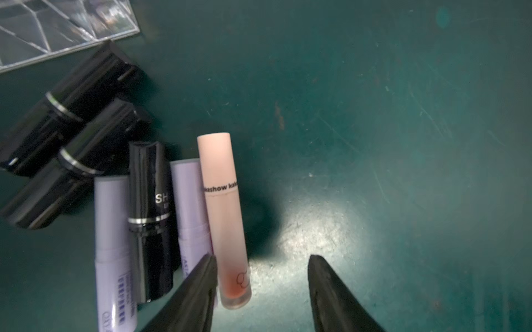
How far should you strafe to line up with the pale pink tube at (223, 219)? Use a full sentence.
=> Seen from the wrist camera, the pale pink tube at (223, 219) is offset from the fingertips by 2.2 cm to the left.
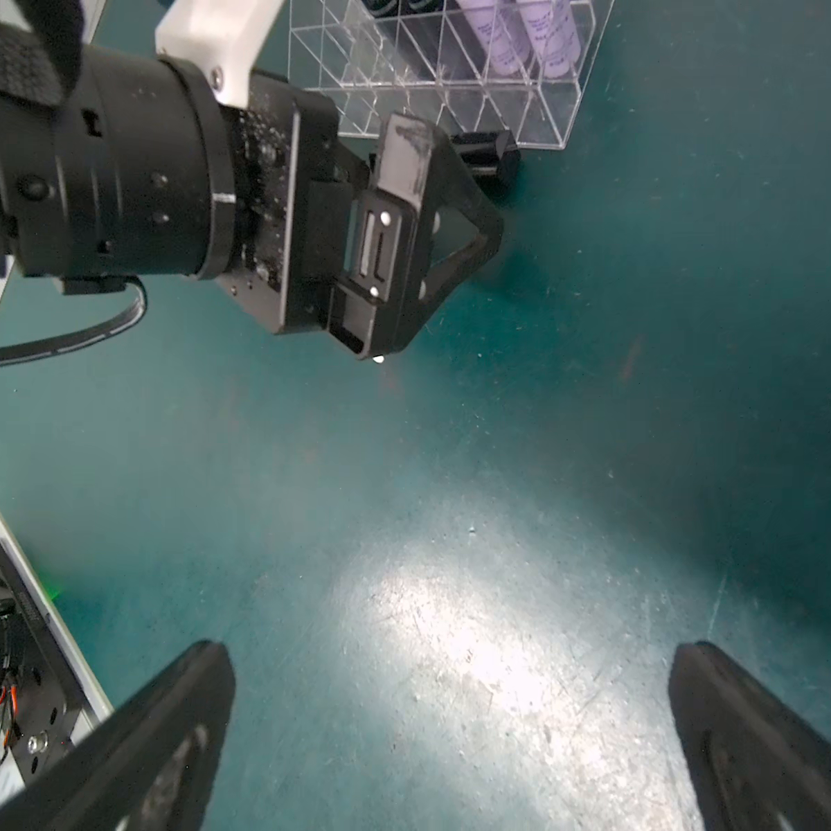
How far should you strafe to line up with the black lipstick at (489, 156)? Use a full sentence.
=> Seen from the wrist camera, the black lipstick at (489, 156) is offset from the fingertips by 2.0 cm to the right.
